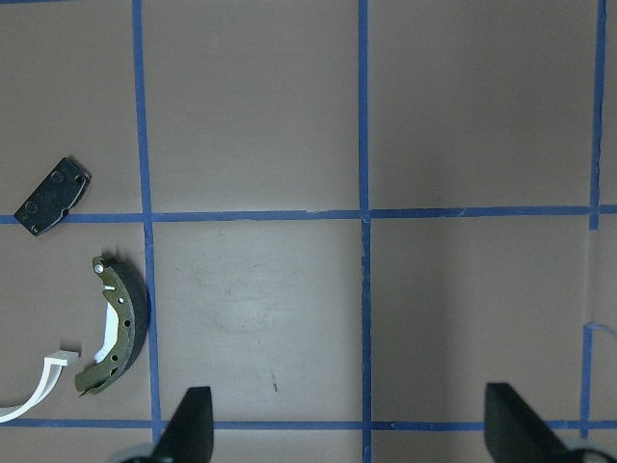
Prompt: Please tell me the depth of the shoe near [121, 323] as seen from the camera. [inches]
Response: 18.9in

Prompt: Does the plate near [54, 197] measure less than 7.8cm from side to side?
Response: yes

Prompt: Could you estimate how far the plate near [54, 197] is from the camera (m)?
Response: 0.483m

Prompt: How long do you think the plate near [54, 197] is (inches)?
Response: 3.6in

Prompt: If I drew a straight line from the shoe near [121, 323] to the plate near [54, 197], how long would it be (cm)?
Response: 15.5cm

